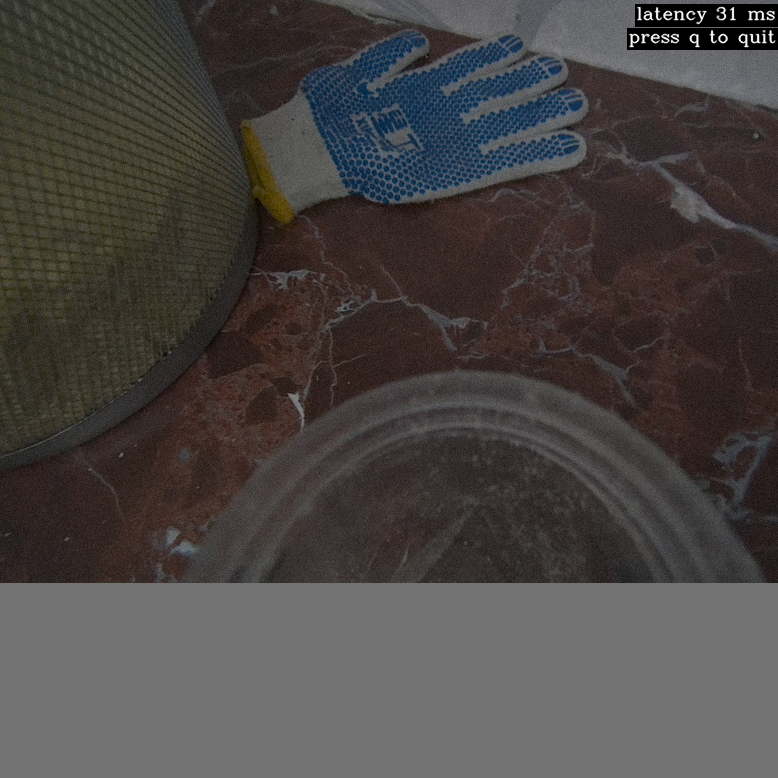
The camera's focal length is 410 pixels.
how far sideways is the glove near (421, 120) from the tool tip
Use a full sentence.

Compared with the fingertips, the glove near (421, 120) sits off to the side by 2.0 cm left.

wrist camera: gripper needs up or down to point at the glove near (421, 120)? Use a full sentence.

To face the glove near (421, 120) head-on, the arm should shift in its camera frame up.

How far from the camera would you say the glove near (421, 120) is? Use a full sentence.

The z-distance from the camera to the glove near (421, 120) is 26.1 cm.

